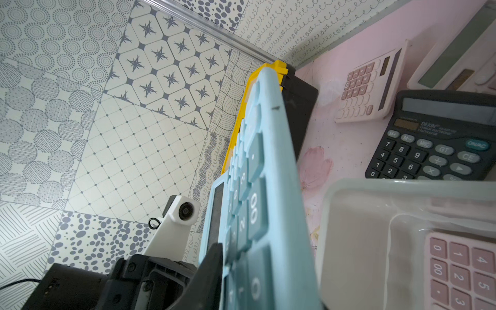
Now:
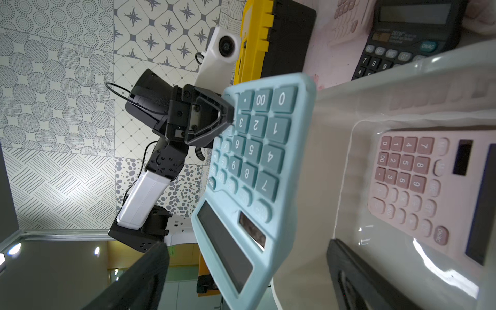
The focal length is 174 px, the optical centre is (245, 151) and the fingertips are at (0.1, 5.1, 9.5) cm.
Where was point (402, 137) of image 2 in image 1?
[466, 246]
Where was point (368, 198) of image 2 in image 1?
out of view
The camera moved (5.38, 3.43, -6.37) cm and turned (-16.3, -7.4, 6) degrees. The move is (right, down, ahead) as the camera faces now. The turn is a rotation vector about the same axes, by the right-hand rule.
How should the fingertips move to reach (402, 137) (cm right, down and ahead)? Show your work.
Match in image 1: (466, 246)
Lens distortion: small
With the camera's turn undone = (466, 246) rotated by (16.3, 7.4, -6) degrees = (515, 175)
Disparity in x = 515 − 402 = 113 px
Pixels from centre = 515 − 245 = 270 px
Depth = (focal length × move right − pixels from centre × move ahead) / disparity = (174 × 5.38 − 270 × (-6.37)) / 113 = (936.12 − (-1719.9)) / 113 = 2656.02 / 113 = 23.5 cm
Right of the camera = (x − centre x) × depth / focal length = (402 − 245) × 23.5 / 174 = 21.2 cm
Down from the camera = (y − centre y) × depth / focal length = (137 − 151) × 23.5 / 174 = -1.9 cm
From the fingertips = (right, down, depth) − fingertips = (21.2, -1.9, 23.5) − (0.1, 5.1, 9.5) = (21.1, -7.0, 14.0) cm
Would closing now pinch that exact spot? no
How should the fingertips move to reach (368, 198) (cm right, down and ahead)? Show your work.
Match in image 1: out of view, so can't triangulate
Depth ≈ 27.4 cm
Right of the camera ≈ 19.4 cm
Down from the camera ≈ 6.9 cm
From the fingertips = (right, down, depth) − fingertips = (19.4, 6.9, 27.4) − (0.1, 5.1, 9.5) = (19.3, 1.8, 17.9) cm
Would closing now pinch that exact spot? no
